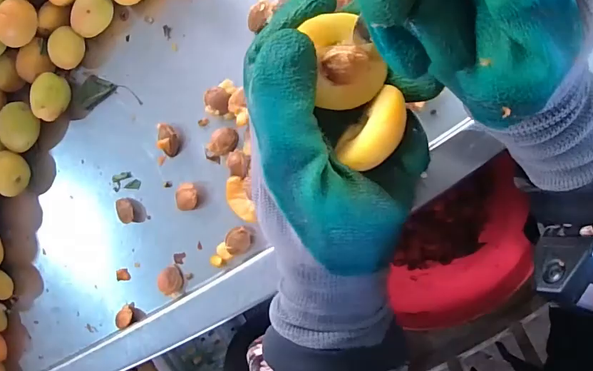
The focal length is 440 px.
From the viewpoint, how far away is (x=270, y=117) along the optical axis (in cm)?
18.0

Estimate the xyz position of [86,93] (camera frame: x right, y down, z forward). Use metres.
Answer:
(-0.195, -0.077, 0.367)

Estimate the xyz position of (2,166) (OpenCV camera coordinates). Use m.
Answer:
(-0.285, -0.006, 0.357)

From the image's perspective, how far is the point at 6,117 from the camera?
1.145 feet

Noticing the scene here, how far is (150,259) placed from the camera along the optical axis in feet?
1.147

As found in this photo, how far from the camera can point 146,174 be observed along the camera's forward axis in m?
0.349

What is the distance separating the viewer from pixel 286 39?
0.181m

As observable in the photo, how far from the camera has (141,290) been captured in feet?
1.156

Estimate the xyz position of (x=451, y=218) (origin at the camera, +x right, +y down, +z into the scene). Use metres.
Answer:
(0.215, 0.049, 0.594)

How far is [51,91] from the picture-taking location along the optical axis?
343 millimetres

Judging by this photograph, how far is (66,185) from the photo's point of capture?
14.75 inches

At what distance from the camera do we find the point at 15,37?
0.328 meters
